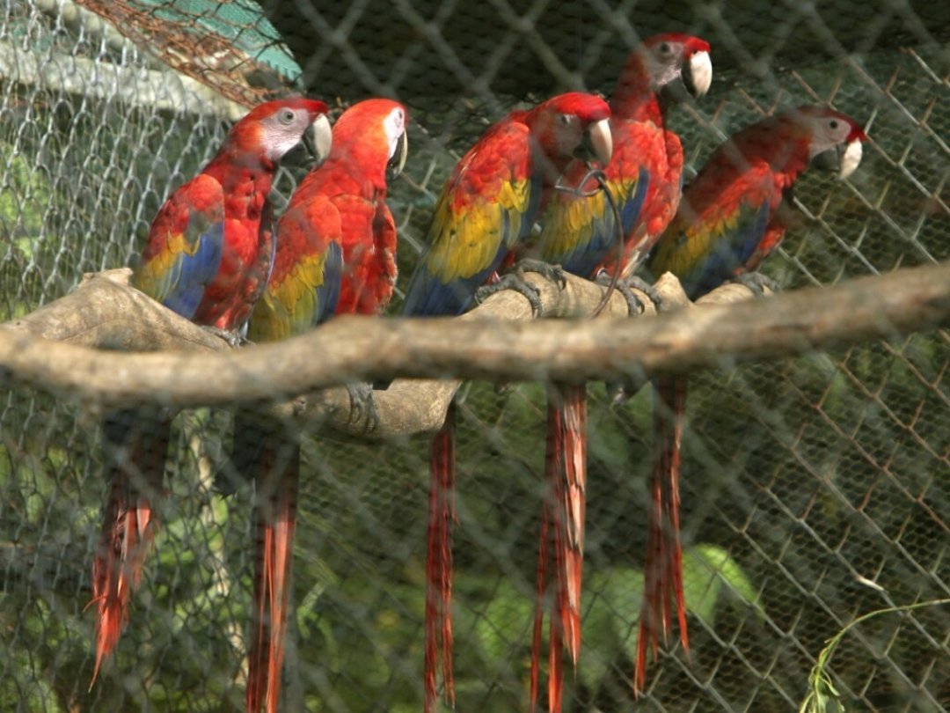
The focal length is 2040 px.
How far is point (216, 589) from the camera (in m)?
3.209
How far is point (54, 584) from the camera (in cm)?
297.0
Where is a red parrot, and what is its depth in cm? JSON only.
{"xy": [209, 294], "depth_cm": 278.1}
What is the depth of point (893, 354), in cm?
312.7
